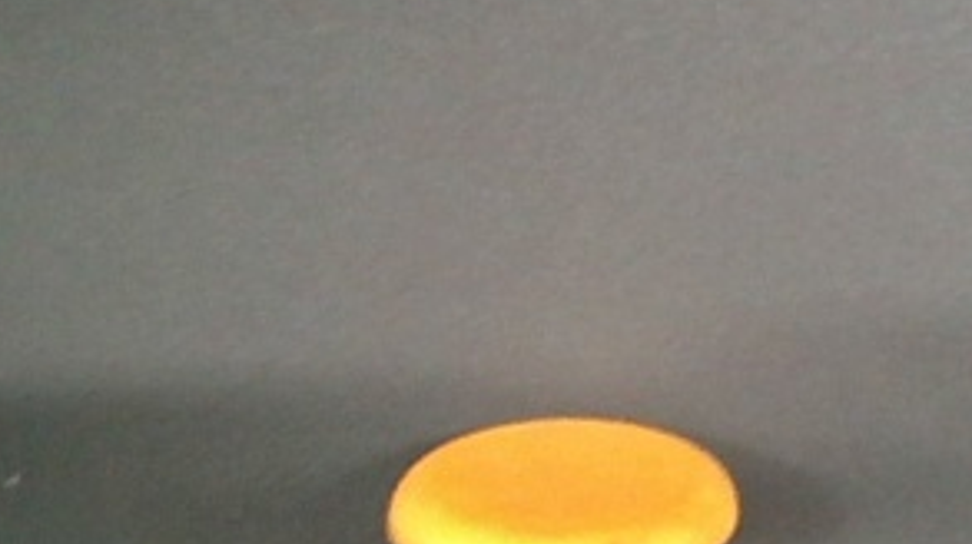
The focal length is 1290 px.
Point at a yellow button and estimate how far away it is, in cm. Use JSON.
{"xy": [539, 512], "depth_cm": 14.1}
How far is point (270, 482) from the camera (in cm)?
16.7
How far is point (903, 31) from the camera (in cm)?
15.5
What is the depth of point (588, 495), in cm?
14.4
